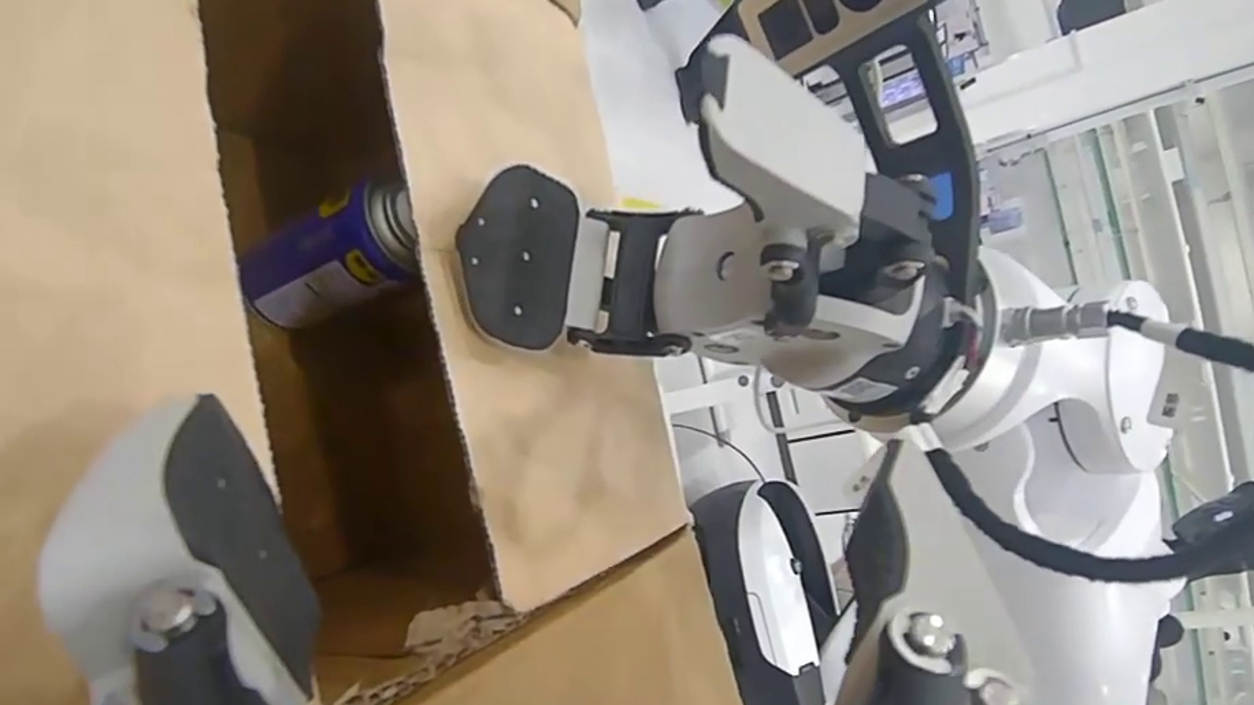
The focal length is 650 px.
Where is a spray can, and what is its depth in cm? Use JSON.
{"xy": [355, 249], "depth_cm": 23.9}
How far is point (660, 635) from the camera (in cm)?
23.9
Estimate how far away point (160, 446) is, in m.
0.08
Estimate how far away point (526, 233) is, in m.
0.21
